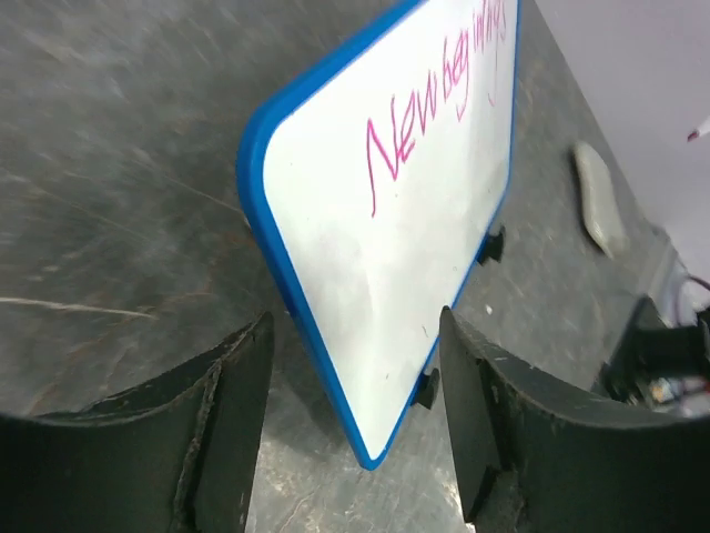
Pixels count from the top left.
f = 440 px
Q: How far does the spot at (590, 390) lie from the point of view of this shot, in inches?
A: 18.1 inches
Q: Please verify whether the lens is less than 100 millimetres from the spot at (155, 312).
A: no
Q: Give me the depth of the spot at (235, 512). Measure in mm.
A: 105 millimetres
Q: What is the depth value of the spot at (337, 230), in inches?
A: 6.1 inches
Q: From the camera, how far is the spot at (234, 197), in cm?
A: 26.6 centimetres
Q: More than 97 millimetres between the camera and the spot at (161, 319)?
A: yes
